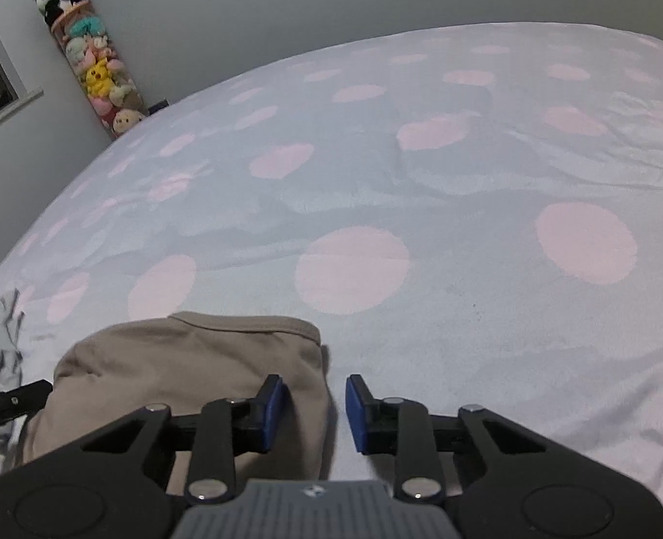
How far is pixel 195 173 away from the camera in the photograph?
0.379 meters

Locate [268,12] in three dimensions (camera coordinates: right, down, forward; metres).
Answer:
(-0.268, -1.155, 1.302)

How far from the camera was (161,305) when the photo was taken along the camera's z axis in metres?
0.223

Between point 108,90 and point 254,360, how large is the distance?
1950mm

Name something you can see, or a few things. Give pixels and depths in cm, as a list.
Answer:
- bed (467,310): 16.0 cm
- folded beige garment (186,358): 16.0 cm

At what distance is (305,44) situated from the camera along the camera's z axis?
1.407 metres

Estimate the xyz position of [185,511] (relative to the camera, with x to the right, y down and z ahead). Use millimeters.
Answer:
(-25, 41, 48)

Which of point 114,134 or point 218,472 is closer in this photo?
point 218,472

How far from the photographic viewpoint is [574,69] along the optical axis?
1.149ft

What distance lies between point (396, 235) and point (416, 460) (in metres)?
0.162

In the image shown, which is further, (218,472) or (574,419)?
(574,419)

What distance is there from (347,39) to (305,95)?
1.181m

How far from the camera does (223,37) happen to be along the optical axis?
1396 millimetres

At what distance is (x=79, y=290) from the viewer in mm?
283

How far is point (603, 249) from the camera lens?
0.160 metres

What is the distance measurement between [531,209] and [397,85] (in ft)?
0.971

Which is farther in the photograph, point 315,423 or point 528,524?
point 315,423

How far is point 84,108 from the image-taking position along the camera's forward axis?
57.35 inches
